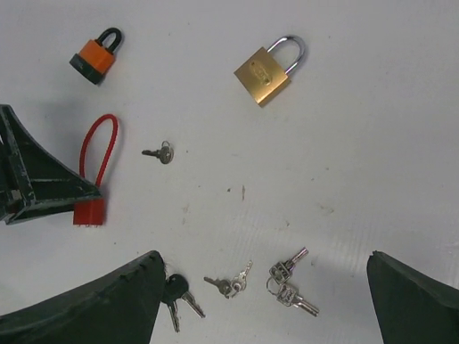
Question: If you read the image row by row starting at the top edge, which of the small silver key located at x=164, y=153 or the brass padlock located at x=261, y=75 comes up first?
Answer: The brass padlock

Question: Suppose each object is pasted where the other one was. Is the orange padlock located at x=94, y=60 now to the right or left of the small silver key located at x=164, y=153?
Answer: Right

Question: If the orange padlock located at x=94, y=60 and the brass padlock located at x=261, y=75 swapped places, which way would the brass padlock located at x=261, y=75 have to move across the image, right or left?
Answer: Left

